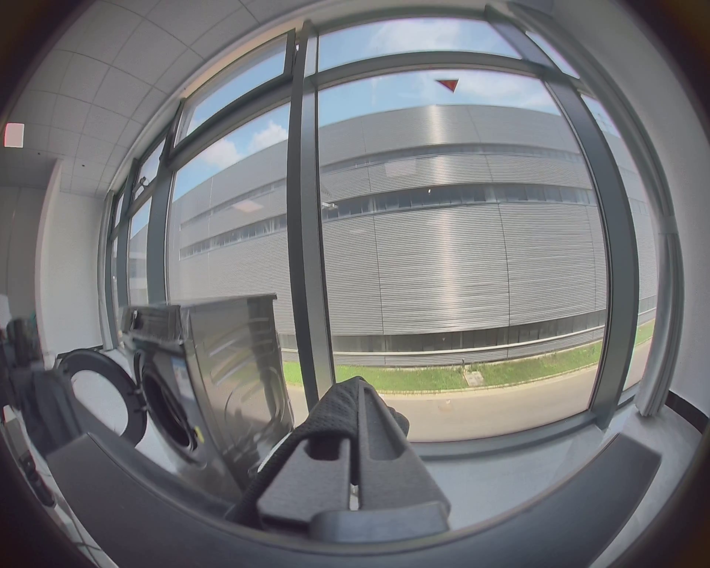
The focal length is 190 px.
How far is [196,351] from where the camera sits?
0.362 meters

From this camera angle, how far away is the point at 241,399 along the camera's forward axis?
0.465m

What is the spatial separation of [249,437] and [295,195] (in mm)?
809

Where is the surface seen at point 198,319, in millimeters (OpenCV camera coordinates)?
(-376, 89, 381)

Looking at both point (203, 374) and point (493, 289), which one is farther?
point (493, 289)

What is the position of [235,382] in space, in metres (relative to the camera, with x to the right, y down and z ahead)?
(-0.340, 0.285, 0.459)

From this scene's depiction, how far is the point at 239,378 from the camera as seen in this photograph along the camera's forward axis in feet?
1.552

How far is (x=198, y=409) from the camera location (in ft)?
1.097

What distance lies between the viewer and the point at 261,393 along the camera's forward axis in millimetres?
544

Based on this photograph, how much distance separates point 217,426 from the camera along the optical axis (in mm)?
365

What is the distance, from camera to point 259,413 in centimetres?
51.7

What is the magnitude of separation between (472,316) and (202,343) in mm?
774

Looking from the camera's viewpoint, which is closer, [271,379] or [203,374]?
[203,374]

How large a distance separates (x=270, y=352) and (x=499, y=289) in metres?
0.796

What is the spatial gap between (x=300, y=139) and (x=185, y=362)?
2.623 feet

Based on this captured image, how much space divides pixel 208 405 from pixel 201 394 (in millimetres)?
37

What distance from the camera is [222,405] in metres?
0.400

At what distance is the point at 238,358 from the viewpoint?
485 millimetres

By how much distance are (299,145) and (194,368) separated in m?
0.780

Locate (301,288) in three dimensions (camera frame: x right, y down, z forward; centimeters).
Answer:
(-17.0, 2.0, 61.1)
